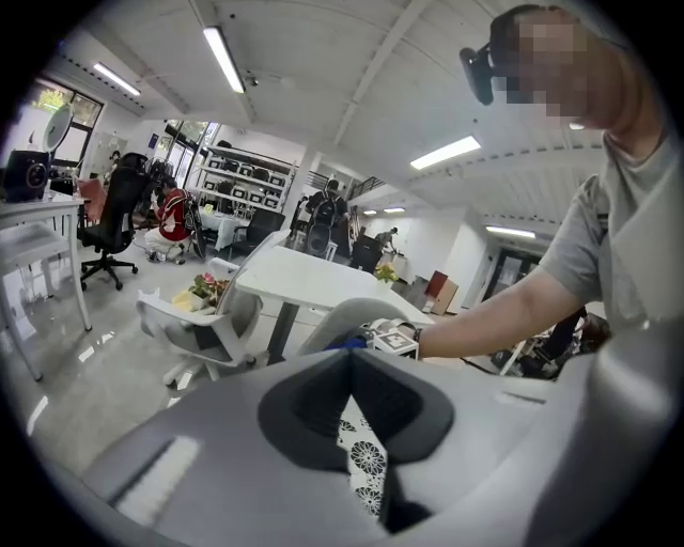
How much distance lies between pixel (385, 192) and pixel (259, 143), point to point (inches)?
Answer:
~133 inches
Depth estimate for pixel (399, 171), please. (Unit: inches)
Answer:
~126 inches
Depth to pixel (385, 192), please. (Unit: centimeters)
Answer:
~417 centimeters
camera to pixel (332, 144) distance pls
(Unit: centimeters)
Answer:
~284 centimeters
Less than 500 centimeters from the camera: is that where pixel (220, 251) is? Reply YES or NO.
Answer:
YES
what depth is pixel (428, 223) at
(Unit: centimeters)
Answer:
~400 centimeters
